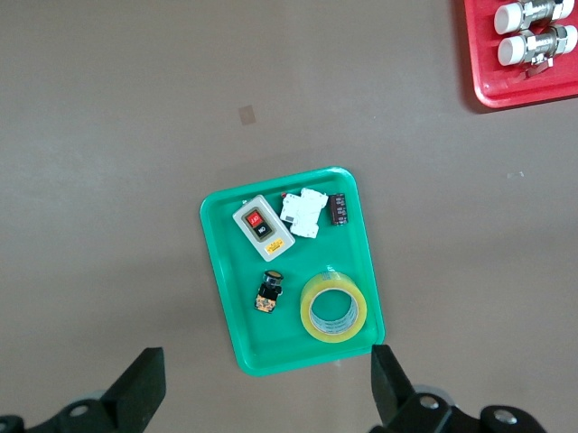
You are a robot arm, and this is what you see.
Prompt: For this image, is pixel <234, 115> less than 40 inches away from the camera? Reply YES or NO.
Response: YES

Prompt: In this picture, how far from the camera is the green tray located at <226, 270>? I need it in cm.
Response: Its depth is about 60 centimetres.

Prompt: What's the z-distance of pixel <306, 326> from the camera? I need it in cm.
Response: Its depth is about 58 centimetres.

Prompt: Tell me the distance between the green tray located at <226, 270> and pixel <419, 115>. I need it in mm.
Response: They're about 422 millimetres apart.

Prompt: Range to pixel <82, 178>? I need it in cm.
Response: 59 centimetres, roughly.

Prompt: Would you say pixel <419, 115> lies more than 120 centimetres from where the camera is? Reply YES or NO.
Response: NO

